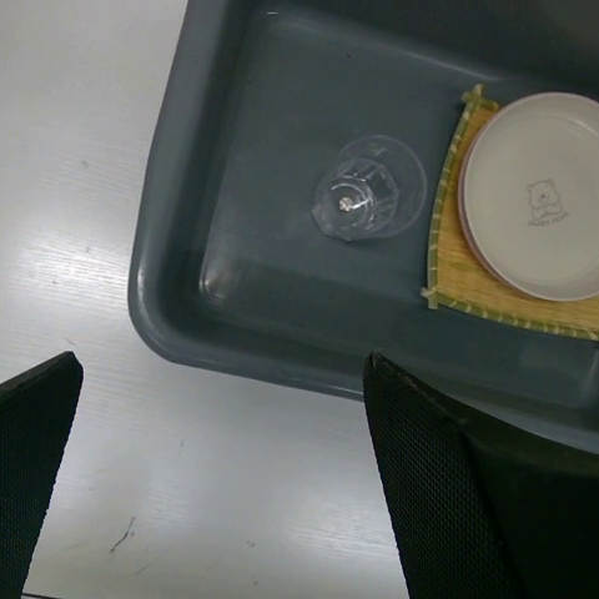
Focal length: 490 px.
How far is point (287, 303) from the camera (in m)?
0.480
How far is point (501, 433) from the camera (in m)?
0.085
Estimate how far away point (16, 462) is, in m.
0.107
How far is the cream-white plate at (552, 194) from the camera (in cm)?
46.6
